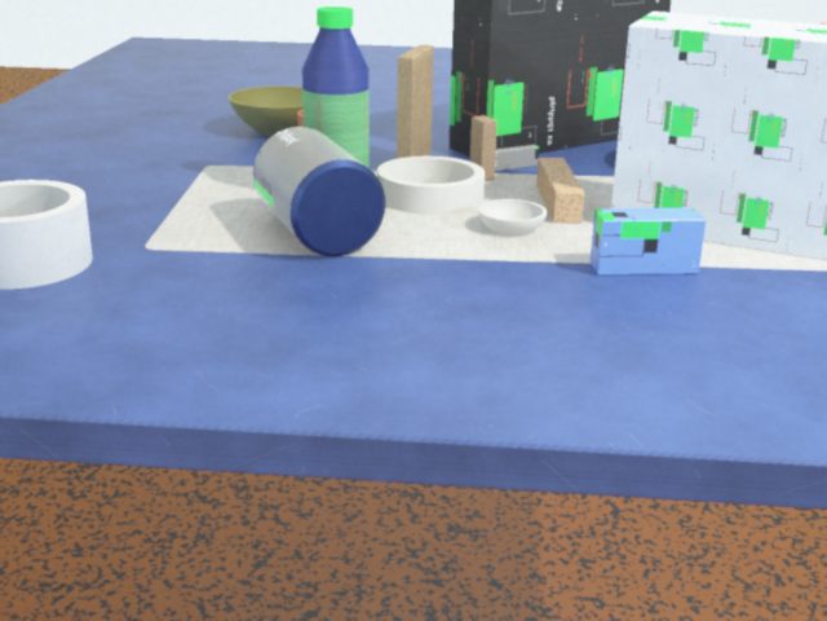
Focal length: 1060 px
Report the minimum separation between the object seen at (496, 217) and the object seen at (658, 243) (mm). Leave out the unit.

62

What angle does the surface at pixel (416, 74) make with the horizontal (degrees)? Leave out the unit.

90

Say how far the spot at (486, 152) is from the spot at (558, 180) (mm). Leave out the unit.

98

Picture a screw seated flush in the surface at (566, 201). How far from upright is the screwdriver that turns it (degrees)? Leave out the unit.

90

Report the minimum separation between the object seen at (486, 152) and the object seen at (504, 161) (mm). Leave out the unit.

12

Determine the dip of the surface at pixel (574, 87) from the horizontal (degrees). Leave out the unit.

90

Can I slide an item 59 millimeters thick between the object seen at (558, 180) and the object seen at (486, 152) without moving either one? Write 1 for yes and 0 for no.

0

